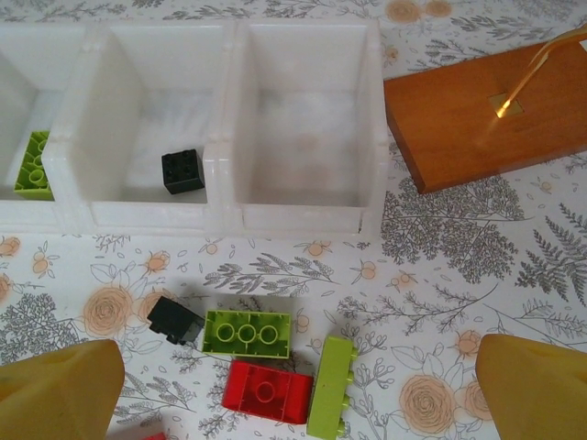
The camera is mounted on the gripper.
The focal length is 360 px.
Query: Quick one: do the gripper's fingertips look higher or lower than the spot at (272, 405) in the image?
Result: In the image, the gripper's fingertips appear higher than the spot at (272, 405).
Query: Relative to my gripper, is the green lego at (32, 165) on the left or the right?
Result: Relative to my fingers, the green lego at (32, 165) is on my left.
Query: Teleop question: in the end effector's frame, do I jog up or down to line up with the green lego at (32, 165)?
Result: In the gripper's frame, pointing straight at the green lego at (32, 165) requires the gripper to move down.
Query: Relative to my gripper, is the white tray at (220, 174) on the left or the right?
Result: Relative to my fingers, the white tray at (220, 174) is on my left.
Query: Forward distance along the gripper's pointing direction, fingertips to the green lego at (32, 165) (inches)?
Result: Along where the gripper points, the separation between its tips and the green lego at (32, 165) is 10.0 in.
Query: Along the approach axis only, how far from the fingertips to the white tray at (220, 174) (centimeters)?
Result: Moving straight along its axis, the tool tip reaches the level of the white tray at (220, 174) after 17.8 cm.
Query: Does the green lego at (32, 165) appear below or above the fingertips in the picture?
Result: The green lego at (32, 165) appears above the fingertips in the picture.
